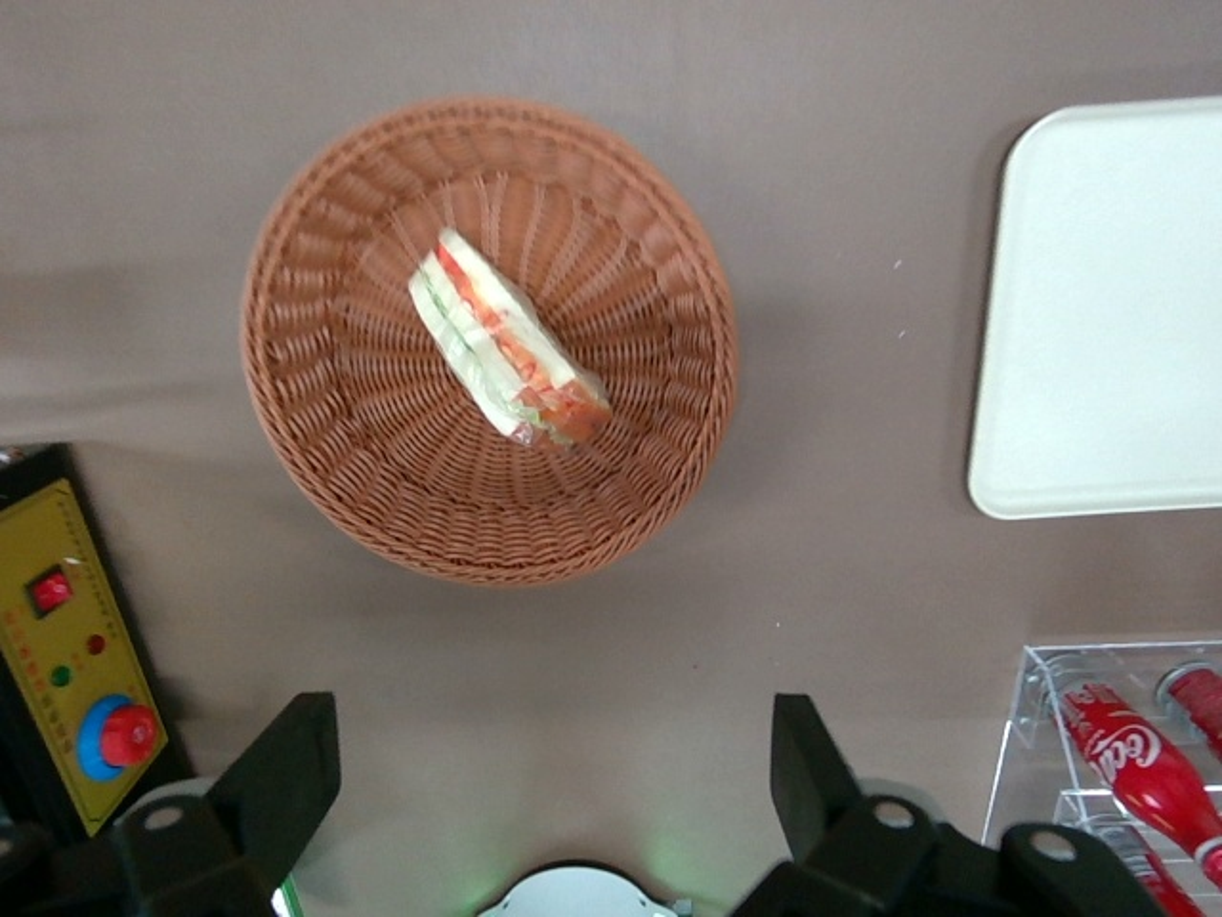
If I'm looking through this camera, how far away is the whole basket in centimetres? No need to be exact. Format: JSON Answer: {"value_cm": 47}
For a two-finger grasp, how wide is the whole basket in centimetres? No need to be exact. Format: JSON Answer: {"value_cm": 29}
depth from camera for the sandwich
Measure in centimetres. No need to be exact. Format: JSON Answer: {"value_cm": 39}
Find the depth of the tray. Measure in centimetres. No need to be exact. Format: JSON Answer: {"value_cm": 48}
